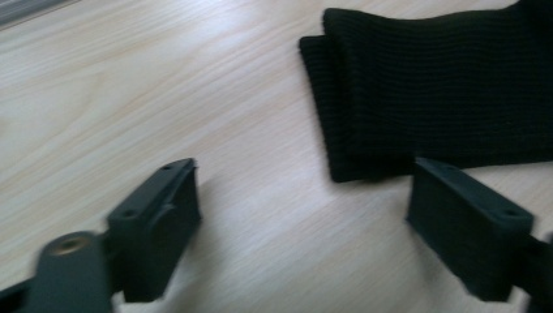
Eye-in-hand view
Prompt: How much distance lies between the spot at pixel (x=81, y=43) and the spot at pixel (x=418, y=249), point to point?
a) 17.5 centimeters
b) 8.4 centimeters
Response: a) 17.5 centimeters

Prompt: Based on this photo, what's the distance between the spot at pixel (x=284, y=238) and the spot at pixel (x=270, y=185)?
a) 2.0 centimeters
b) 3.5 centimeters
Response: a) 2.0 centimeters

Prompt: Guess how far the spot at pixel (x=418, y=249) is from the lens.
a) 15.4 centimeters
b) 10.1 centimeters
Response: b) 10.1 centimeters

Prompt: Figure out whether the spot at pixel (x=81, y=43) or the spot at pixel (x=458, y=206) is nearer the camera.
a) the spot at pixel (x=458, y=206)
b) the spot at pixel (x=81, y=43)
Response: a) the spot at pixel (x=458, y=206)

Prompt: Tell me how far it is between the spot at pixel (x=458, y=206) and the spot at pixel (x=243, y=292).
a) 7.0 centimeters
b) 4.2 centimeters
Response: a) 7.0 centimeters

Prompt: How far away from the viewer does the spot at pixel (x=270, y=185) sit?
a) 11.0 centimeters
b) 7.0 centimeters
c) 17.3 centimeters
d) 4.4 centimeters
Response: a) 11.0 centimeters

